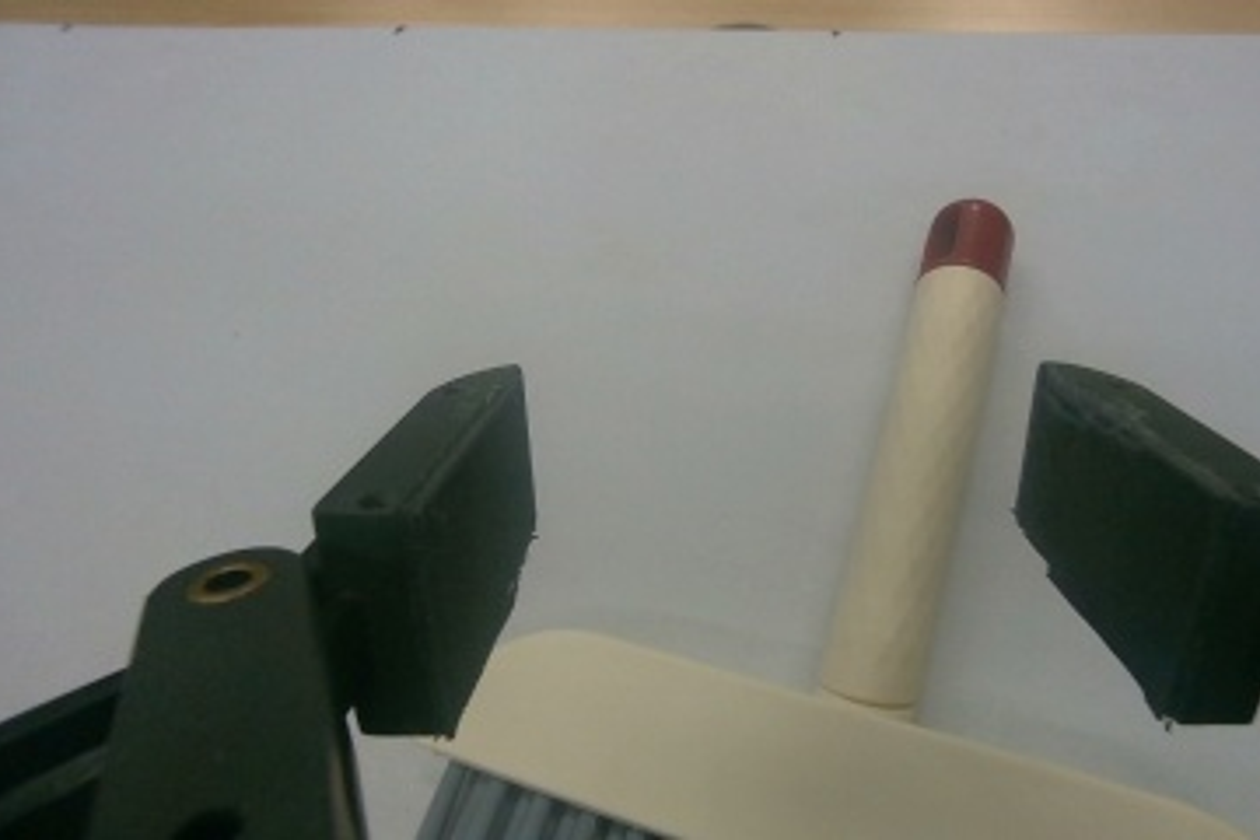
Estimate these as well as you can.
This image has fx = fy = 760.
**Question:** The brush handle at (876,656) width? I need it in cm. Digits only.
**Answer:** 2.1

**Question:** Let me know the depth of the brush handle at (876,656). I need it in cm. Digits only.
**Answer:** 16.3

